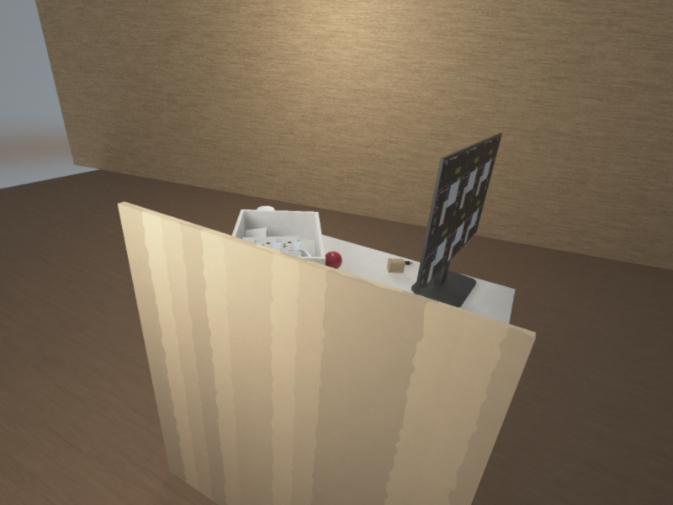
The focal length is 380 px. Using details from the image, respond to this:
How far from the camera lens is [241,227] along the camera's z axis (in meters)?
1.387

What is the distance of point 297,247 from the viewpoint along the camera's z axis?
1.249m

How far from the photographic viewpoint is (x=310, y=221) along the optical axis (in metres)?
1.512

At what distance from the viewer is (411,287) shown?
4.120 ft

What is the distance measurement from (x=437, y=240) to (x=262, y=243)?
0.562 metres

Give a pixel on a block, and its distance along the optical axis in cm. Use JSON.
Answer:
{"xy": [395, 265], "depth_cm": 134.2}

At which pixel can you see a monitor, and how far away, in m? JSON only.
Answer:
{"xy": [454, 220], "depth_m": 1.110}

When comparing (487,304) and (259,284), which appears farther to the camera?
(487,304)

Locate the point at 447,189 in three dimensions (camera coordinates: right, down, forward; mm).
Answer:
(277, -157, 946)

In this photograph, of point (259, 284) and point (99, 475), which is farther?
point (99, 475)

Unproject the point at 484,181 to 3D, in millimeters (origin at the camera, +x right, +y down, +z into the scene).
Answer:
(513, -246, 1309)

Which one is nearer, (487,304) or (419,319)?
(419,319)

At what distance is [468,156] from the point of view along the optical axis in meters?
1.020

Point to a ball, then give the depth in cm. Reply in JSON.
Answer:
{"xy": [333, 259], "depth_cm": 130.1}

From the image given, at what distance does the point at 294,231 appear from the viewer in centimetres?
152.4

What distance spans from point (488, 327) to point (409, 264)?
76.5cm

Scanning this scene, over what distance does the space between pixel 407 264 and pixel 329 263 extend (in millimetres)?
312

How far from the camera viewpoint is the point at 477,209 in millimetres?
1346

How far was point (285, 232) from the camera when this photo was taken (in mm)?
1523

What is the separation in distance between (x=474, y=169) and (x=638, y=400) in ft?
6.188
